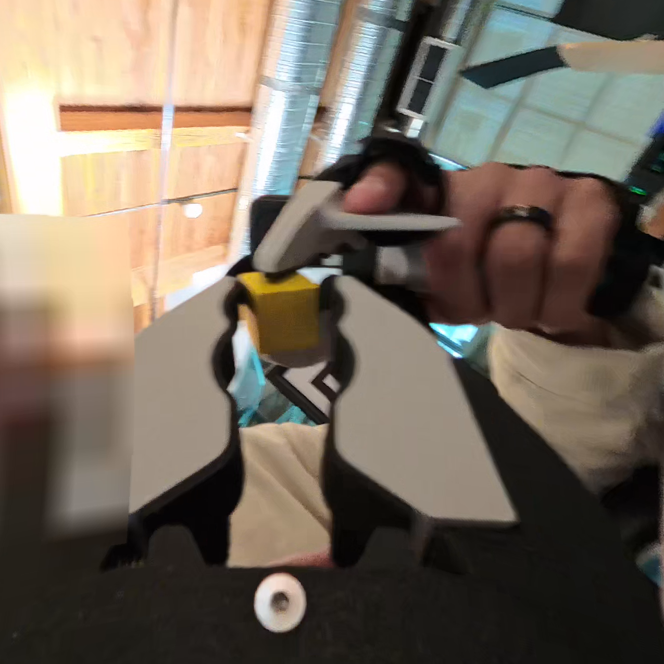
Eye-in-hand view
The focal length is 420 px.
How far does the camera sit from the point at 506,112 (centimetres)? 475.2
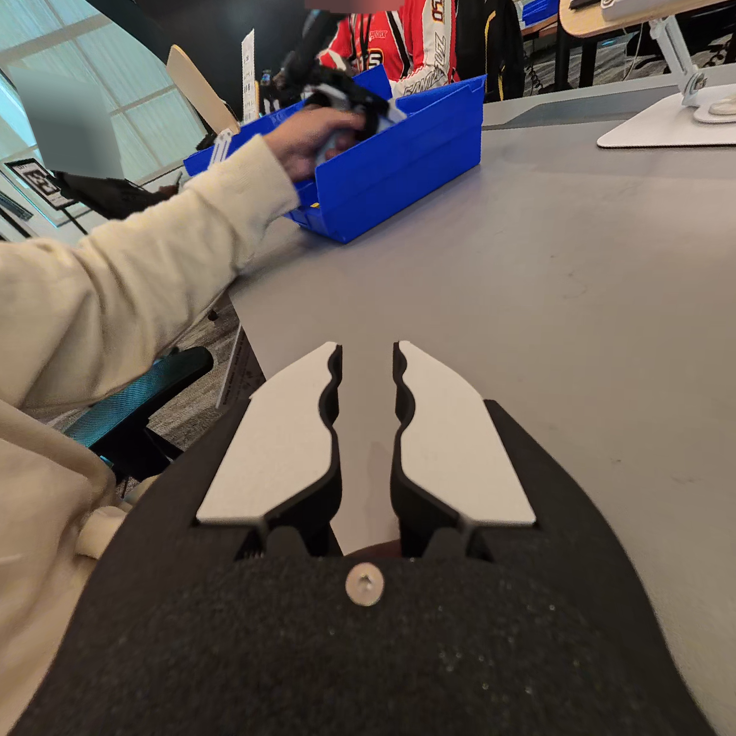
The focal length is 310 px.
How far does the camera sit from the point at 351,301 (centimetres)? 33.3
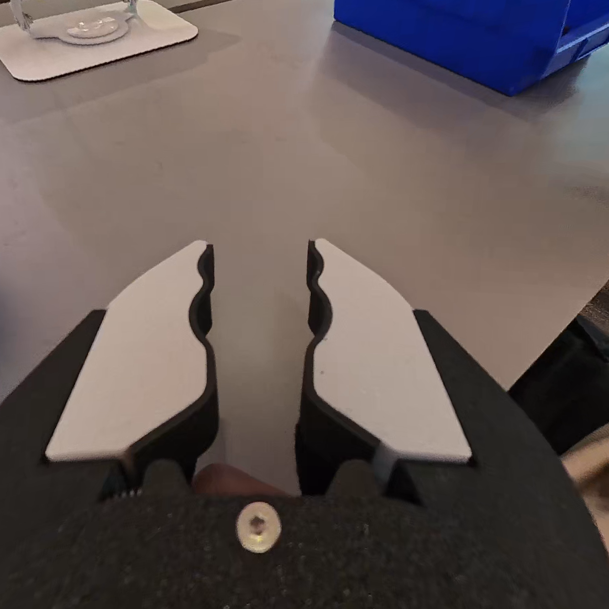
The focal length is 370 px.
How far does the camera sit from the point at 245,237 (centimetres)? 25.2
